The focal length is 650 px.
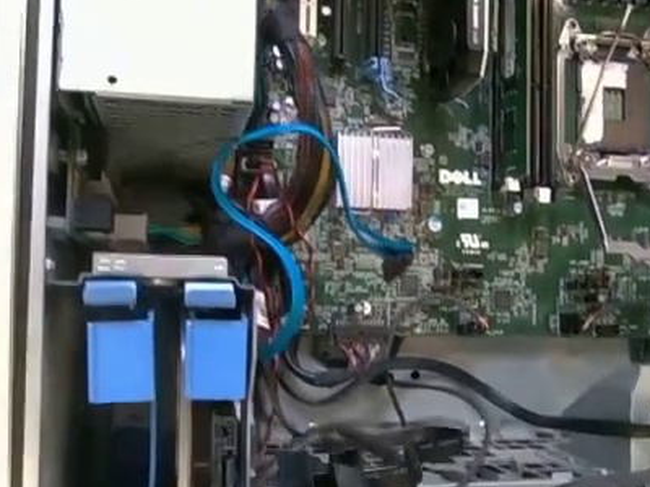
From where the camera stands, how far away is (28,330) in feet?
0.607

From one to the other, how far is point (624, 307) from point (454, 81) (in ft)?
0.607

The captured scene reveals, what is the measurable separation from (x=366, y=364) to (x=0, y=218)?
21.8 centimetres

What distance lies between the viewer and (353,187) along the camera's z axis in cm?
36.2

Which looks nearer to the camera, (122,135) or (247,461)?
(247,461)

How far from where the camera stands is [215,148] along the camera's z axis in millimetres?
268

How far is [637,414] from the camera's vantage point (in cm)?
31.2

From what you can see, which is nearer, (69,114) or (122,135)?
(69,114)

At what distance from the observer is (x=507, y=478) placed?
300mm

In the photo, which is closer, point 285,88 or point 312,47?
point 285,88

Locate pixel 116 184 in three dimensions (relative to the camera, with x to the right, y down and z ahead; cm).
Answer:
(-9.7, -2.8, 29.3)

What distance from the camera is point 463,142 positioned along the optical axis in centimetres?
39.0

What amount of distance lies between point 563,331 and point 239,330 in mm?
253

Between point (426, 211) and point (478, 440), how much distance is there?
13.8 cm

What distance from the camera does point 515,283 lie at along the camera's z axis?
39.4 cm

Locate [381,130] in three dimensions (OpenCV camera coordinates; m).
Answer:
(0.031, -0.063, 0.370)

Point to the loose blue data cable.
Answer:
[291, 278]

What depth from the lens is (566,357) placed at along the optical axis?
41.1 centimetres
